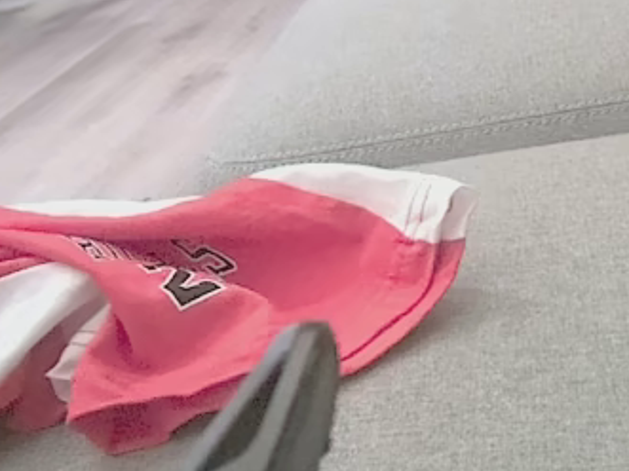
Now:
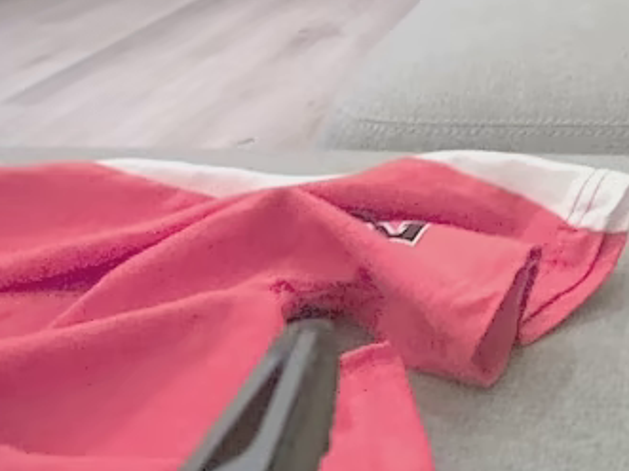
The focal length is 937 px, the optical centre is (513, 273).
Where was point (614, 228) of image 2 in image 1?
[449, 237]
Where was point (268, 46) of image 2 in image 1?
[153, 100]
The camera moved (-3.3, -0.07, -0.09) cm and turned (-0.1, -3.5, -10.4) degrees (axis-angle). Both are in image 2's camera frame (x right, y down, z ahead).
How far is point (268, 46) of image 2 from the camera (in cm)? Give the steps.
Match in image 1: (153, 100)
Lens distortion: small
Corrected for the turn = (153, 100) rotated by (0.1, 3.5, 10.4) degrees = (253, 46)
Parallax in x = 253 - 268 = -15 px
Pixels from centre = 253 - 513 = -260 px
Depth = (focal length × move right - pixels from centre × move ahead) / parallax = (937 × (-3.3) - (-260) × (-0.09)) / (-15) = (-3092.1 - 23.4) / (-15) = -3115.5 / (-15) = 207.7 cm
